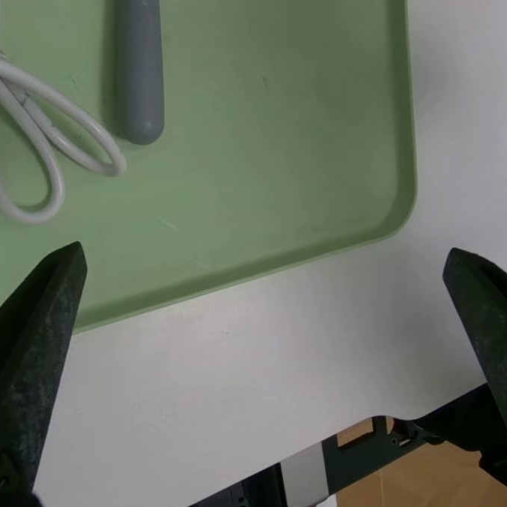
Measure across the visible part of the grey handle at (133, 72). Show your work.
Real span ≈ 2.2 cm
Edge pixels: (117, 72), (162, 72)
Span in pixels = 162 − 117 = 45 px
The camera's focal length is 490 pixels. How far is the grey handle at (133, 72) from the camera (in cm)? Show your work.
Depth = focal length × real span ÷ span in pixels = 490 × 2.2 ÷ 45 = 24.0 cm
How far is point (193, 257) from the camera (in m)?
0.285
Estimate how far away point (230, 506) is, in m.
0.450
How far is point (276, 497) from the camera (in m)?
0.479
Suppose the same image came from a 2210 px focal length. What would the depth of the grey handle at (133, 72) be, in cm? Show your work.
Depth = focal length × real span ÷ span in pixels = 2210 × 2.2 ÷ 45 = 108.0 cm
